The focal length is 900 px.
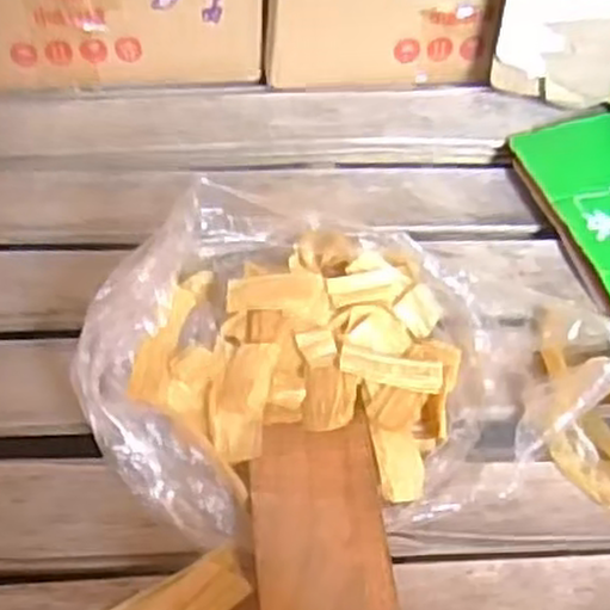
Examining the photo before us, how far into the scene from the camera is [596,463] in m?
0.450

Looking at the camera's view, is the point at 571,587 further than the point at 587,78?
No

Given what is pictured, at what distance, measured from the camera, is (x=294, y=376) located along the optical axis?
449mm

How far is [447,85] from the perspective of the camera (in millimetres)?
688

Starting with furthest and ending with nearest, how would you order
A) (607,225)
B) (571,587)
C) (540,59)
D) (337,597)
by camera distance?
(540,59), (607,225), (571,587), (337,597)

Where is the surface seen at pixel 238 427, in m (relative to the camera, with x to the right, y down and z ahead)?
(-0.032, 0.059, 0.427)

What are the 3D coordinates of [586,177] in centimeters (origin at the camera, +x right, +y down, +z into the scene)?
(18.4, -8.2, 60.2)

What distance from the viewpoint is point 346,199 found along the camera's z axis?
0.598m

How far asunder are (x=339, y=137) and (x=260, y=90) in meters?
0.070

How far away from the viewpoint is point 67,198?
59.0 cm

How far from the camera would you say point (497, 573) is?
1.354 feet

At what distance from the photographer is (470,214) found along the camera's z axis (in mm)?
600

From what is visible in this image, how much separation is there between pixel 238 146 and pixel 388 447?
0.275m

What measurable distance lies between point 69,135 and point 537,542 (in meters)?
0.411

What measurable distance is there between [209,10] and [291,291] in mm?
261

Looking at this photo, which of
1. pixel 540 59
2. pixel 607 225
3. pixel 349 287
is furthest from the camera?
pixel 540 59

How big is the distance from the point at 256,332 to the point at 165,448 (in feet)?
0.267

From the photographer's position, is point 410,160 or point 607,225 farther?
point 410,160

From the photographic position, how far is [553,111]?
2.159 ft

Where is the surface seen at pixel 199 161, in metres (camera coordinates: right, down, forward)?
(-0.070, -0.095, 0.613)

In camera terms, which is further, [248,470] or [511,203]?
[511,203]

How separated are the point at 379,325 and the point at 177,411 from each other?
4.65 inches

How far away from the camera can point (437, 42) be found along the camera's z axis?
2.156 ft
